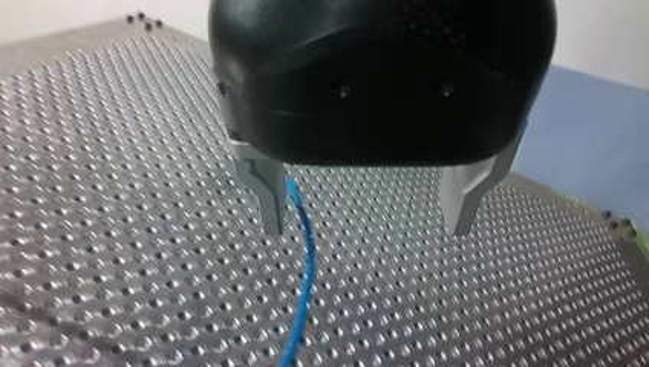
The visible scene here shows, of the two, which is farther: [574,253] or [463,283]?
[574,253]

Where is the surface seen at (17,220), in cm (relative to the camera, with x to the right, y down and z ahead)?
(-21.5, 1.6, 32.2)

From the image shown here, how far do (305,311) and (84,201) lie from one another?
7.46 inches

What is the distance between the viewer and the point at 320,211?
0.45m

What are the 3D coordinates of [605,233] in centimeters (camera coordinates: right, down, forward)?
(37.4, 4.8, 63.3)

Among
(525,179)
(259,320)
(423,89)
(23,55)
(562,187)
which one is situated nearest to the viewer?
(423,89)

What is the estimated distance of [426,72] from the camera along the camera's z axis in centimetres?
7.7

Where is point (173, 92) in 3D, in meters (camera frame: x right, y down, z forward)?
(-0.184, -0.124, 0.550)

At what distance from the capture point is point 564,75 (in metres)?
1.06

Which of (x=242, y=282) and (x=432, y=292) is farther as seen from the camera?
(x=432, y=292)

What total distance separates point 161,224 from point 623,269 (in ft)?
1.73

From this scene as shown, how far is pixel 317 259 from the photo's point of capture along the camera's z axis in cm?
39.3

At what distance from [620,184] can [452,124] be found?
1.00m

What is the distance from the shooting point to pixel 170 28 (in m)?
0.72

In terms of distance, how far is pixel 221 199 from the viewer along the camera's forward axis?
416mm

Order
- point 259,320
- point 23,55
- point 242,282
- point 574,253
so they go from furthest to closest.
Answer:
1. point 574,253
2. point 23,55
3. point 242,282
4. point 259,320

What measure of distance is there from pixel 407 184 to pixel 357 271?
192mm

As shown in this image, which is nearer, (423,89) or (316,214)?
(423,89)

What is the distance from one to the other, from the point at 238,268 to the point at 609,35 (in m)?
1.02

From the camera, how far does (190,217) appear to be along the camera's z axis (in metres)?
0.38

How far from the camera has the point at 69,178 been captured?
376 millimetres

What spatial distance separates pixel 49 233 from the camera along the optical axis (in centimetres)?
32.3

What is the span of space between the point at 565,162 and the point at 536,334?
25.16 inches
